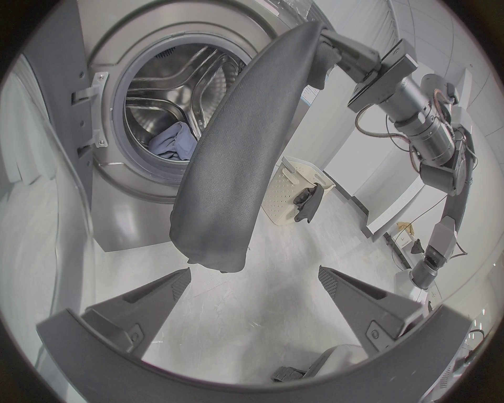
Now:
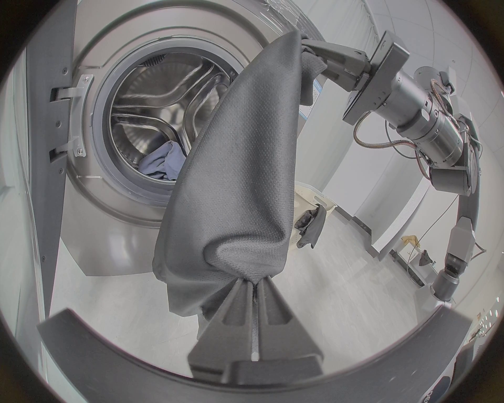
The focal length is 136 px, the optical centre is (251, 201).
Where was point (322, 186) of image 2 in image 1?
[323, 164]
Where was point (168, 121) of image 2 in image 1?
[175, 101]
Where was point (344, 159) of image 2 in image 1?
[349, 138]
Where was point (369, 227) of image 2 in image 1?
[366, 208]
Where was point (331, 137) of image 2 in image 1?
[337, 115]
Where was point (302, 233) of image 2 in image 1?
[300, 209]
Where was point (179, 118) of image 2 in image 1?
[185, 98]
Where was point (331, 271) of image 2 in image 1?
[325, 245]
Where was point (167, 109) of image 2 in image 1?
[173, 90]
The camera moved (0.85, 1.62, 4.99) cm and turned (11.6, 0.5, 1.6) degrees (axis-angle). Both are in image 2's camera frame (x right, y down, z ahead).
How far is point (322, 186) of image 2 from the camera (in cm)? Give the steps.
Same point in image 1: (323, 164)
Lens distortion: too large to triangulate
Depth ≈ 223.8 cm
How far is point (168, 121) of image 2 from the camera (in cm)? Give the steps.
Same point in image 1: (175, 101)
Lens distortion: too large to triangulate
Depth ≈ 38.5 cm
